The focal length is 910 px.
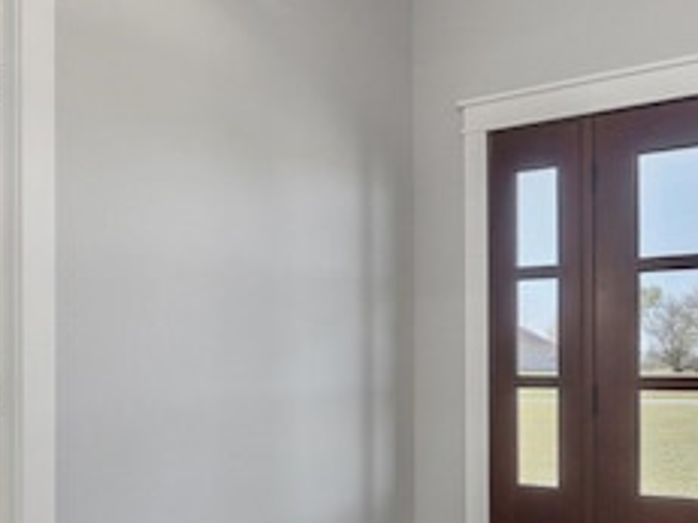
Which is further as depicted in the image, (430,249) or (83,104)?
(430,249)

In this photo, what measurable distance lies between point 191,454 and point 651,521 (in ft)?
5.20

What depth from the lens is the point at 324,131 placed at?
319 centimetres

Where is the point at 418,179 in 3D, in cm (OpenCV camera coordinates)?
(27, -30, 366)

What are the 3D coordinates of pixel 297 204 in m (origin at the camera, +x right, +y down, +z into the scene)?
(-0.17, -0.17, 3.03)

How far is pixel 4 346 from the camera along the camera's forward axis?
2067mm

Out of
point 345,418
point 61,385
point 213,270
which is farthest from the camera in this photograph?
point 345,418

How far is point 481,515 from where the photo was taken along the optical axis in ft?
10.9

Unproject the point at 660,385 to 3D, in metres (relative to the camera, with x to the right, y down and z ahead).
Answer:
(1.04, 0.43, 3.04)

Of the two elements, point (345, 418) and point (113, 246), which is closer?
point (113, 246)

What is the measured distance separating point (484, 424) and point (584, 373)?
0.42m

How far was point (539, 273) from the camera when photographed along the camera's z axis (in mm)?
3335

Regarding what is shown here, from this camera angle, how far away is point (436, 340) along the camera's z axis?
353cm

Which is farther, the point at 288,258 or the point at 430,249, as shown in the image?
the point at 430,249

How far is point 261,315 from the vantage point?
2.82 metres

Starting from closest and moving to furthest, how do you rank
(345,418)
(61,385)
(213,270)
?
(61,385)
(213,270)
(345,418)

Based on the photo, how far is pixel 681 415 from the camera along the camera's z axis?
3.00 m

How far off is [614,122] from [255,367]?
151 cm

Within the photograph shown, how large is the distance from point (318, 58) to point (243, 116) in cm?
50

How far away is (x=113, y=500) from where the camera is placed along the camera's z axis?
2.25 metres

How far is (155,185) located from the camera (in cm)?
248

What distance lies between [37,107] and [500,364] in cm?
192

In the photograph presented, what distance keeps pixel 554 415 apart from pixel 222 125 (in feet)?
5.07
